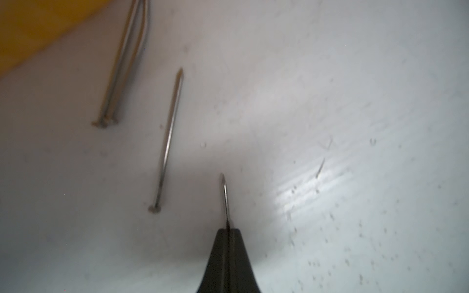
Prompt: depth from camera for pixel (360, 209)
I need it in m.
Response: Looks like 0.095 m.

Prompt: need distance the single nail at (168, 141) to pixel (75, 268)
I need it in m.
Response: Approximately 0.095 m.

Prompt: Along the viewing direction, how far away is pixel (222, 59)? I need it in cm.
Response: Roughly 8.7 cm from the viewpoint.

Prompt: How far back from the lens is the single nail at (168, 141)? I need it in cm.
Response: It's roughly 9.1 cm from the lens.

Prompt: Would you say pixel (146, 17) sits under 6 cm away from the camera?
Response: no

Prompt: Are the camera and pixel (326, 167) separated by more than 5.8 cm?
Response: yes

